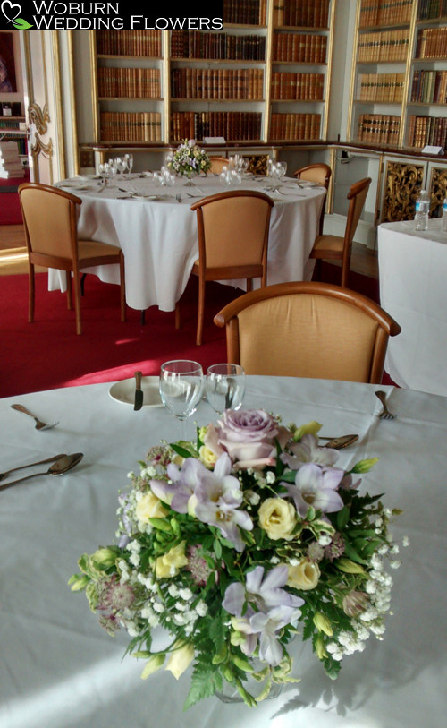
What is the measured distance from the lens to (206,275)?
425 cm

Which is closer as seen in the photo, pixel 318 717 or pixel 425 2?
pixel 318 717

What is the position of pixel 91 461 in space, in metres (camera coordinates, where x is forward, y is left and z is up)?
(1.32, 0.25, -0.18)

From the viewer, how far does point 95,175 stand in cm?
544

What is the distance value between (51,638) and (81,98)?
6298 mm

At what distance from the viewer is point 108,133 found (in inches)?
263

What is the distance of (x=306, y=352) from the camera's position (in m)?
1.96

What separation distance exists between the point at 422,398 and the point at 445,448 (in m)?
0.24

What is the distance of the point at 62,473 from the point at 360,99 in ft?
22.3

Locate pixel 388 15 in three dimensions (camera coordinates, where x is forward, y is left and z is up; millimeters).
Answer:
(6594, -1544, 3255)

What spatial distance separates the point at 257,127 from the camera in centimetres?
731

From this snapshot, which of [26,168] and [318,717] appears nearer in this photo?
[318,717]

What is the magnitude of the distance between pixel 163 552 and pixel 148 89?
6.66 m

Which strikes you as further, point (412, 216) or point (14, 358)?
point (412, 216)

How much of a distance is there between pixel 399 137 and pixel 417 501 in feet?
20.1

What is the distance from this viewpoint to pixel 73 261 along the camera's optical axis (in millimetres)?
4297

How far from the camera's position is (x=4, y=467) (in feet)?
4.25

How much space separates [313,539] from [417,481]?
0.61 metres

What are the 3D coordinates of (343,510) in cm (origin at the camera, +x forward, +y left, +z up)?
(73, -13, -15)

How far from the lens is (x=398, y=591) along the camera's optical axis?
99 cm

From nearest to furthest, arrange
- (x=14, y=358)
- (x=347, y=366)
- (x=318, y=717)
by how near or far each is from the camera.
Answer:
1. (x=318, y=717)
2. (x=347, y=366)
3. (x=14, y=358)

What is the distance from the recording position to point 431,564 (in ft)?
3.44

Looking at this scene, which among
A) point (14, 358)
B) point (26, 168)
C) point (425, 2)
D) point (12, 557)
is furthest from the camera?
point (26, 168)
